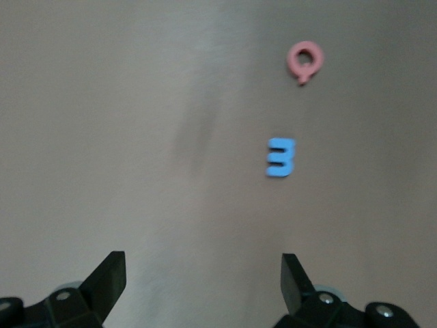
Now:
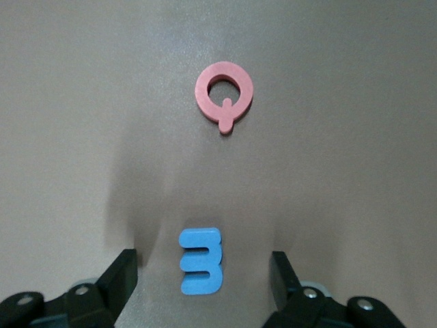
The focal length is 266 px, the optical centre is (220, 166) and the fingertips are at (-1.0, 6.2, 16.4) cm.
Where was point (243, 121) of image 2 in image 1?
[313, 78]
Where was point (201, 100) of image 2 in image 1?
[290, 61]
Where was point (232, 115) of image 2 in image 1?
[308, 73]
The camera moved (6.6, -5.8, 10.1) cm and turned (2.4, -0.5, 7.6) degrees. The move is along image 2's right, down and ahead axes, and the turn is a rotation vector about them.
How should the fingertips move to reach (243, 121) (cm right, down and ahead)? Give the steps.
Match in image 1: (313, 78)
Lens distortion: small
With the camera's turn undone = (313, 78) rotated by (-2.4, 0.5, -7.6) degrees = (303, 78)
Parallax in x = 303 - 243 = 60 px
Pixels from centre = 303 - 220 = 83 px
Depth = (focal length * move right - pixels from centre * move ahead) / parallax = (266 * 6.6 - 83 * 10.1) / 60 = (1755.6 - 838.3) / 60 = 917.3 / 60 = 15.3 cm
Right of the camera = (x - centre x) * depth / focal length = (243 - 220) * 15.3 / 266 = 1.3 cm
Down from the camera = (y - centre y) * depth / focal length = (121 - 166) * 15.3 / 266 = -2.6 cm
From the fingertips = (right, down, depth) - fingertips = (1.3, -2.6, 15.3) - (-1.0, 6.2, 16.4) = (2.3, -8.8, -1.1) cm
Between the fingers? no
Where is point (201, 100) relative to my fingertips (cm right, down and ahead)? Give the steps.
Match in image 1: (290, 61)
Lens distortion: small
With the camera's turn undone = (290, 61) rotated by (-2.4, 0.5, -7.6) degrees = (278, 65)
Parallax in x = 278 - 201 = 77 px
Pixels from centre = 278 - 220 = 58 px
Depth = (focal length * move right - pixels from centre * move ahead) / parallax = (266 * 6.6 - 58 * 10.1) / 77 = (1755.6 - 585.8) / 77 = 1169.8 / 77 = 15.2 cm
Right of the camera = (x - centre x) * depth / focal length = (201 - 220) * 15.2 / 266 = -1.1 cm
Down from the camera = (y - centre y) * depth / focal length = (100 - 166) * 15.2 / 266 = -3.8 cm
From the fingertips = (right, down, depth) - fingertips = (-1.1, -3.8, 15.2) - (-1.0, 6.2, 16.4) = (-0.1, -10.0, -1.2) cm
Between the fingers? no
